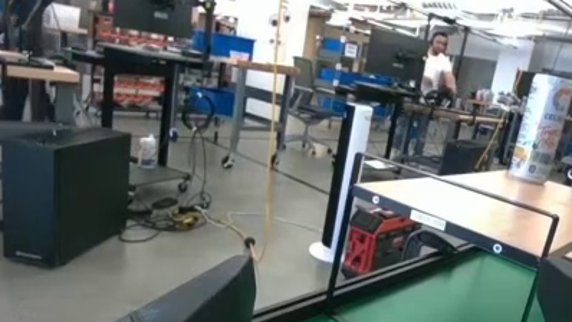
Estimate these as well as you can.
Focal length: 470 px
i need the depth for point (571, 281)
around 8.3 cm
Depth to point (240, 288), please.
around 9.5 cm
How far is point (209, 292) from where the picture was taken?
around 8.5 cm
